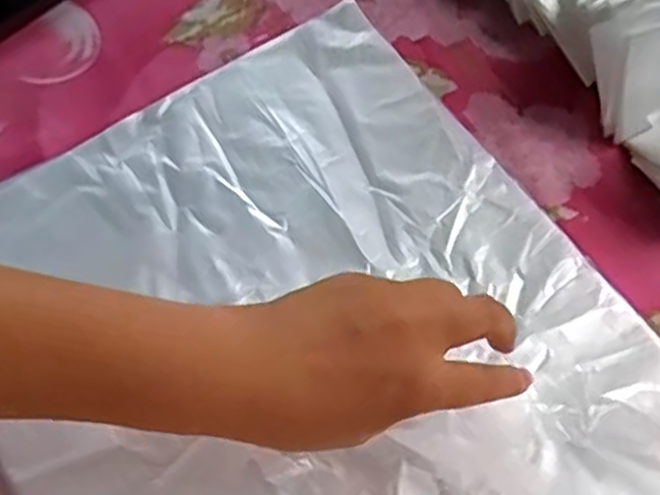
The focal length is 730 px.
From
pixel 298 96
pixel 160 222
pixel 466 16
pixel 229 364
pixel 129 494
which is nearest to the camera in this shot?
pixel 229 364

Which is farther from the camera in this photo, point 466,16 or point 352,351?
point 466,16

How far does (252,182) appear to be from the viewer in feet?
1.375

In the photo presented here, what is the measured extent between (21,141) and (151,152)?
76 millimetres

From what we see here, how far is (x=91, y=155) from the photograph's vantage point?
423 millimetres

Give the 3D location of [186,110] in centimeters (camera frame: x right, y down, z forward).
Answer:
(-8.3, -7.6, 43.7)

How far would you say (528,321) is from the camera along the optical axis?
0.382 m

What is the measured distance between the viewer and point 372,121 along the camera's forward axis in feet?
1.461

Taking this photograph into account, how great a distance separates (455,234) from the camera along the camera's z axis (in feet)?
1.335

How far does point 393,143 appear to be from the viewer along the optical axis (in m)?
0.437

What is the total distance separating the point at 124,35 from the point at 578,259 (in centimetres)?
30.3

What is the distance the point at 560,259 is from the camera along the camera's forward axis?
1.312 ft

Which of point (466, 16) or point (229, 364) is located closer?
point (229, 364)

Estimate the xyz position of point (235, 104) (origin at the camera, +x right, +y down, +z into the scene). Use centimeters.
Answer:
(-5.6, -8.0, 44.2)

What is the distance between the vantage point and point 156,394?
0.262m

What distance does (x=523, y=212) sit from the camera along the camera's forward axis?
413 mm

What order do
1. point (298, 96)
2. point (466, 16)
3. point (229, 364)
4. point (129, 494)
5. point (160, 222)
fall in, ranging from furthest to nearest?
point (466, 16), point (298, 96), point (160, 222), point (129, 494), point (229, 364)

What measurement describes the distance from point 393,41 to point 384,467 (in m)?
0.276

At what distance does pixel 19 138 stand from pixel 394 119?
0.217 m

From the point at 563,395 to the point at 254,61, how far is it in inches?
10.49

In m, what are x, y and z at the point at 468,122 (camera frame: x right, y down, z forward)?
(0.081, -0.071, 0.453)

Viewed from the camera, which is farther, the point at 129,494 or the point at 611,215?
the point at 611,215

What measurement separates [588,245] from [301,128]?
0.176 meters
